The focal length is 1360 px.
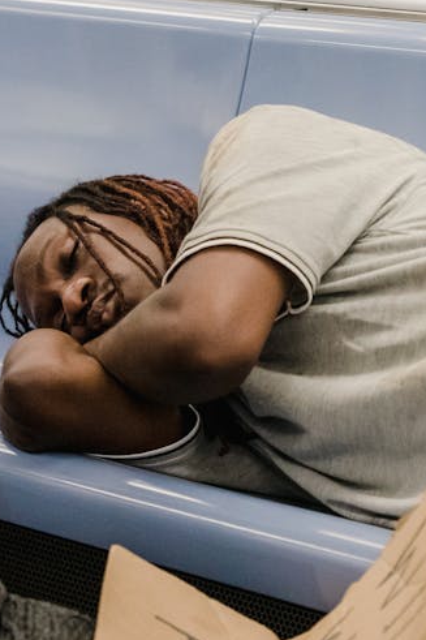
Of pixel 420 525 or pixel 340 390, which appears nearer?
pixel 420 525

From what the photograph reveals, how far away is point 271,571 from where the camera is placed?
1375 millimetres

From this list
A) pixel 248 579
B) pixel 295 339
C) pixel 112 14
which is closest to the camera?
pixel 248 579

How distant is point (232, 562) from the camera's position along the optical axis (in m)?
1.40

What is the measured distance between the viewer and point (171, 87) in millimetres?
2297

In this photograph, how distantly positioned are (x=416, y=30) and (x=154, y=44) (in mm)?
431

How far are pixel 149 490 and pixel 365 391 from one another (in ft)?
0.90

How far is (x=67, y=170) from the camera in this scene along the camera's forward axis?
2378 mm

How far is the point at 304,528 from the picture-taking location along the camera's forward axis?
1387mm

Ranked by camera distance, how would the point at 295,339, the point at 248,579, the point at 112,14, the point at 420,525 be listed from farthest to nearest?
the point at 112,14 > the point at 295,339 > the point at 248,579 > the point at 420,525

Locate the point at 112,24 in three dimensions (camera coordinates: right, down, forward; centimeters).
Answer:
(-17, -49, 233)

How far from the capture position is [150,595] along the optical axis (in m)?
1.09

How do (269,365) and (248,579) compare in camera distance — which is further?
(269,365)

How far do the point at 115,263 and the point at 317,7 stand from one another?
2.37ft

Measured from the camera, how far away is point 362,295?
64.1 inches

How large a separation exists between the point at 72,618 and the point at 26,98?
137 centimetres

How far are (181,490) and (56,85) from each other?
1.12 m

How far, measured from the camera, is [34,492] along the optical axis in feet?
4.96

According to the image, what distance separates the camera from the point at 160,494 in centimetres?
145

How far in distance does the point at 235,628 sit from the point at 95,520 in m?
0.41

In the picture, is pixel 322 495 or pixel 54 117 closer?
pixel 322 495

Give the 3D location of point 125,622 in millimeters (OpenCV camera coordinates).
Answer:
(-70, 243, 1077)

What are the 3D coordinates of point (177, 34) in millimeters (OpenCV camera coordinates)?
(-59, -458, 2274)
